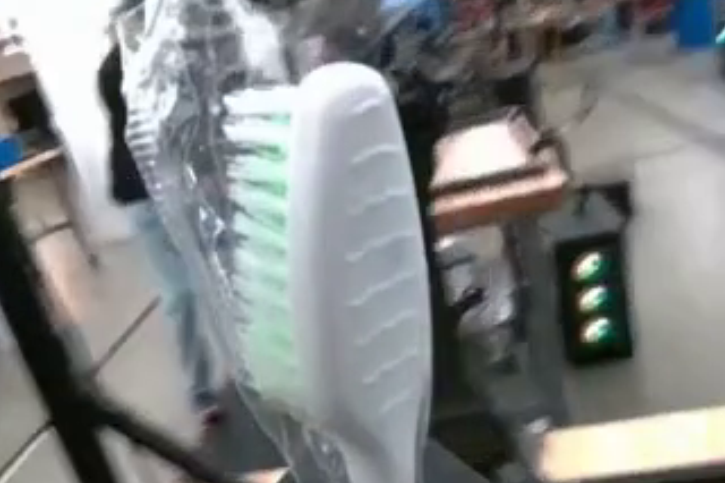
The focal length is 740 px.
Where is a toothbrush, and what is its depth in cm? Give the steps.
Position in the image: (331, 277)
Edge pixels: (269, 405), (428, 397)
Apparent span = sqrt((428 - 269)^2 + (405 - 397)^2) = 159 px
Actual span ≈ 1.7 cm
Depth = focal length * actual span / apparent span = 740 * 1.7 / 159 = 7.9 cm
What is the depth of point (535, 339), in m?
2.190
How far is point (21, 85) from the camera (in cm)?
490.9
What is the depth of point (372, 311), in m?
0.074
